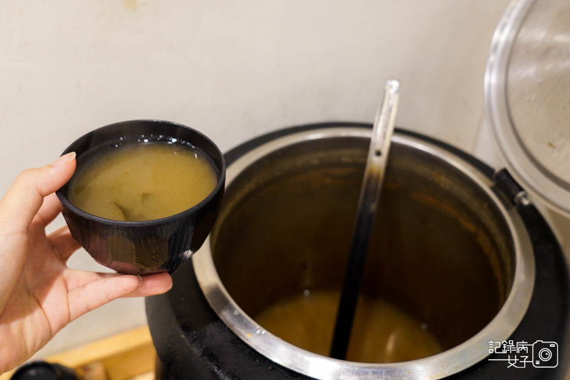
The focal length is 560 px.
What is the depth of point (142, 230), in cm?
35.0
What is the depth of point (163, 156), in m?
0.407
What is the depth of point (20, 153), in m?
0.512
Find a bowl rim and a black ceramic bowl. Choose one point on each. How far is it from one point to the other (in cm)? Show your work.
Bowl rim: at (151, 222), depth ≈ 34.9 cm
Black ceramic bowl: at (146, 234), depth ≈ 35.3 cm
Difference across the image ≈ 0.9 cm
Depth difference = 35.3 - 34.9 = 0.4 cm
Straight-line distance = √(difference across the image² + depth difference²) = √(0.9² + 0.4²) = 1.0 cm
